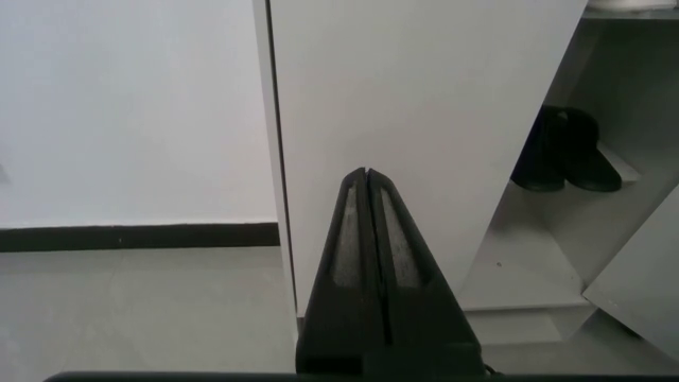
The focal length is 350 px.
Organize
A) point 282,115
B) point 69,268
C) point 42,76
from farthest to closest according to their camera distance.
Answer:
point 69,268 → point 42,76 → point 282,115

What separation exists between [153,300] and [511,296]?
72.9 centimetres

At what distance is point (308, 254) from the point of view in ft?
1.411

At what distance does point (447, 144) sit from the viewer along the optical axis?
1.135 ft

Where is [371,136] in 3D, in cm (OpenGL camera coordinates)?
(3.2, 5.6, -32.8)

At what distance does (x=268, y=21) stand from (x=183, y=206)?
0.615m

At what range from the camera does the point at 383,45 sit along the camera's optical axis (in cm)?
27.2

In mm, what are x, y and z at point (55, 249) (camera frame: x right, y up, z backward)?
(-679, -132, -816)

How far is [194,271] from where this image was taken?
0.798 meters

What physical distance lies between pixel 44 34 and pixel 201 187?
0.352 metres

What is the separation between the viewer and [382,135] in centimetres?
32.8

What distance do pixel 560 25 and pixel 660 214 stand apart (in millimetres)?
370

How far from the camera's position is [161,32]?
0.534m

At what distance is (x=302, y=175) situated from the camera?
34.8 cm

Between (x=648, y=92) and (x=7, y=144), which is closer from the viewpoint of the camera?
(x=648, y=92)

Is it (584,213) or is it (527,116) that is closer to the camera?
(527,116)

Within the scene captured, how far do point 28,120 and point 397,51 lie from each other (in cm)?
70.0

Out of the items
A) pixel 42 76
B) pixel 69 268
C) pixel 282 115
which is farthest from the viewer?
pixel 69 268

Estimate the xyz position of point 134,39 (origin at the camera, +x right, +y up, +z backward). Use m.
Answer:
(-0.323, 0.247, -0.539)

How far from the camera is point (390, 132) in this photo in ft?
1.075

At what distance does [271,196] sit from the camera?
0.762 meters

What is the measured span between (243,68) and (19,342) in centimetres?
70.3
